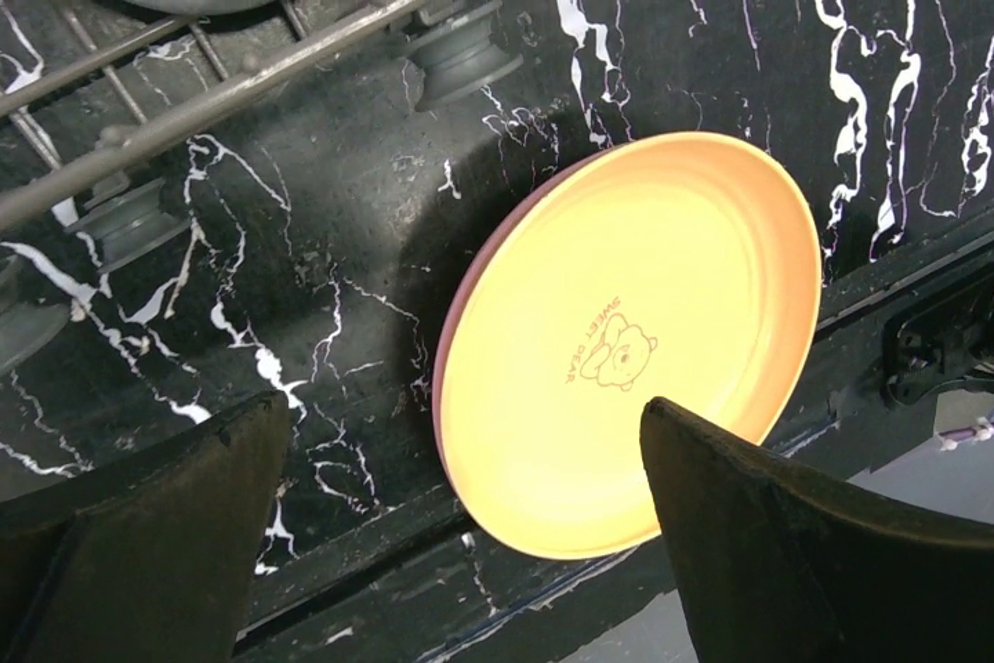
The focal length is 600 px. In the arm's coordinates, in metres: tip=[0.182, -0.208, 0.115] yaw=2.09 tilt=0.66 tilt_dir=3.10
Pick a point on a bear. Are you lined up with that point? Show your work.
Bear: pixel (617, 359)
Spot straight below the gripper: (365, 304)
Error right in the image ~ 0.115 m
Error up in the image ~ -0.035 m
Image right, in the arm's axes = (cos(yaw), sin(yaw)) = (cos(2.09), sin(2.09)) = (-0.496, 0.868)
Image up, in the arm's axes = (-sin(yaw), cos(yaw)) = (-0.868, -0.496)
Move = error right * image right + error up * image up = 0.115 * (-0.496, 0.868) + (-0.035) * (-0.868, -0.496) = (-0.027, 0.117) m
Target = tip + move = (0.182, -0.208) + (-0.027, 0.117) = (0.155, -0.091) m
Distance to move = sqrt((-0.027)**2 + 0.117**2) = 0.120 m
Lined up (within 0.02 m)? 0.120 >= 0.02, so no
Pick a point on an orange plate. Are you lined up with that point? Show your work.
Orange plate: pixel (642, 293)
Spot straight below the gripper: (365, 304)
Error right in the image ~ 0.124 m
Error up in the image ~ -0.003 m
Image right, in the arm's axes = (cos(yaw), sin(yaw)) = (cos(2.09), sin(2.09)) = (-0.496, 0.868)
Image up, in the arm's axes = (-sin(yaw), cos(yaw)) = (-0.868, -0.496)
Move = error right * image right + error up * image up = 0.124 * (-0.496, 0.868) + (-0.003) * (-0.868, -0.496) = (-0.059, 0.109) m
Target = tip + move = (0.182, -0.208) + (-0.059, 0.109) = (0.123, -0.099) m
Distance to move = sqrt((-0.059)**2 + 0.109**2) = 0.124 m
Lined up (within 0.02 m)? 0.124 >= 0.02, so no
